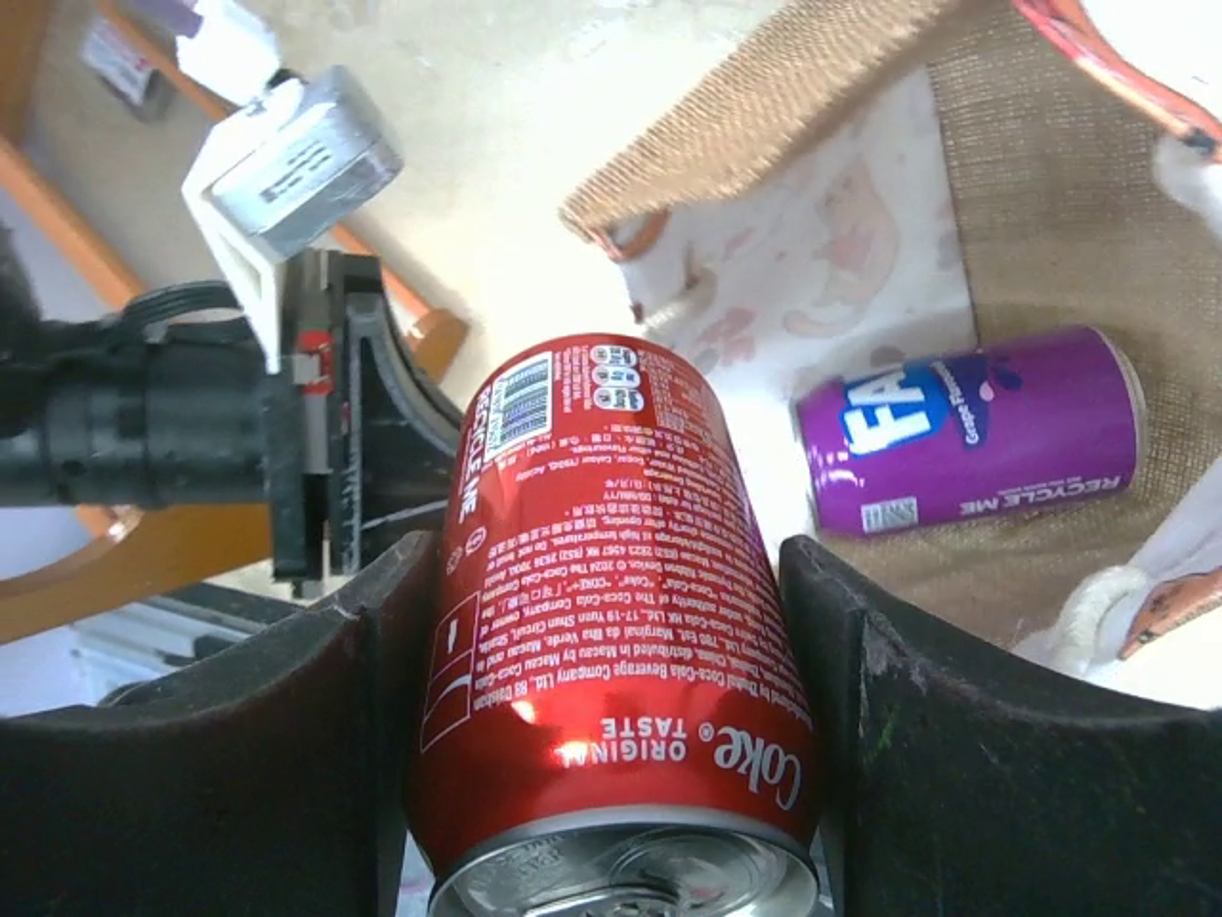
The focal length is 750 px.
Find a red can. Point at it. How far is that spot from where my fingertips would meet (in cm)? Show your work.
Where the fingertips would meet: at (617, 548), depth ≈ 15.0 cm
Red can: at (611, 633), depth ≈ 9.8 cm
Forward = object depth - fingertip depth = 9.8 - 15.0 = -5.2 cm
Right of the fingertips ≈ 0.0 cm
Down from the fingertips ≈ 0.6 cm
Distance = sqrt(forward^2 + right^2 + down^2) = sqrt((-5.2)^2 + 0.0^2 + 0.6^2) = 5.2 cm
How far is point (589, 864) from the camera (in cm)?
8.7
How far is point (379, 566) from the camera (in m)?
0.124
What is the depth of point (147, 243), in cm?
59.7
